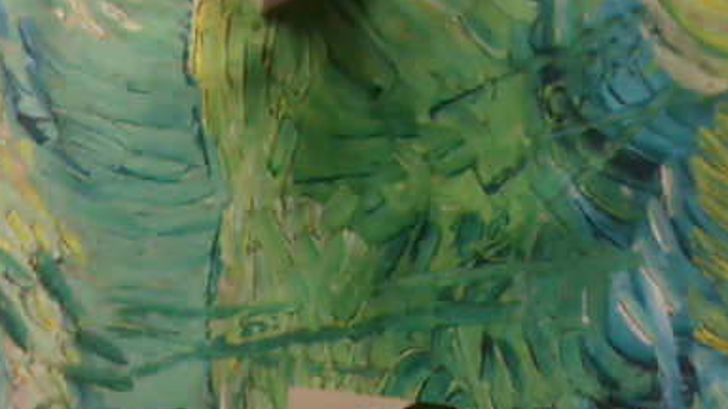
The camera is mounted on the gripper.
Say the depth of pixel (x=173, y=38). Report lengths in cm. around 33.7 cm
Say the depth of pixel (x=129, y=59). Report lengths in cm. around 33.6 cm
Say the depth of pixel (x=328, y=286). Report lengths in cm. around 35.1 cm
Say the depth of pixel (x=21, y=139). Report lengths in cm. around 33.1 cm
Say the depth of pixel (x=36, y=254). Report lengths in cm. around 33.4 cm
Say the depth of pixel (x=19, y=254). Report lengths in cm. around 33.4 cm
